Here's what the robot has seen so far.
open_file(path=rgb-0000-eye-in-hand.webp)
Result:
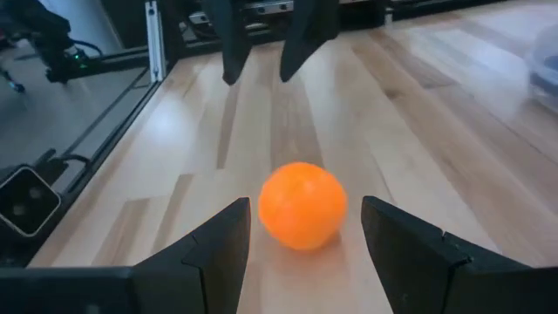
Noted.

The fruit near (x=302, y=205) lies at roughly 6.0 inches from the camera.
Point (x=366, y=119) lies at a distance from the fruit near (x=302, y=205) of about 6.5 inches.
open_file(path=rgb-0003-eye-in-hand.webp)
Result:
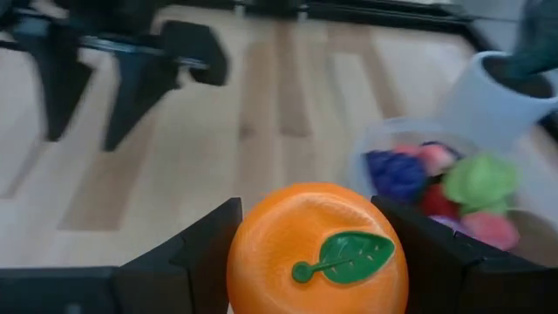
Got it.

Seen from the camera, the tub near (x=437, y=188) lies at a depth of 9.4 inches.
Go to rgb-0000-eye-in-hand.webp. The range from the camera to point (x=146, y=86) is 18.4 inches.
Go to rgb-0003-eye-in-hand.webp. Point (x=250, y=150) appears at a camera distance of 11.4 inches.
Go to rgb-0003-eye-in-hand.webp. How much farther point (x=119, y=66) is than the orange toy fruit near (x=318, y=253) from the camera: 4.7 inches.
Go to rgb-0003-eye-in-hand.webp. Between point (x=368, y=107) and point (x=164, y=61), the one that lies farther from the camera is point (x=368, y=107).
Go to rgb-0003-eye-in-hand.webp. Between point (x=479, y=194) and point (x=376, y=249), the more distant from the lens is point (x=479, y=194).
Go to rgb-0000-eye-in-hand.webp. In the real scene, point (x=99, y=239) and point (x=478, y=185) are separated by 11.0 inches, point to point.
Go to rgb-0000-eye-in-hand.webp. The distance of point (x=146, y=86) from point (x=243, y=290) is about 16.3 inches.
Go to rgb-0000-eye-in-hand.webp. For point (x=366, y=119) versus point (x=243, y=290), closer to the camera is point (x=243, y=290).
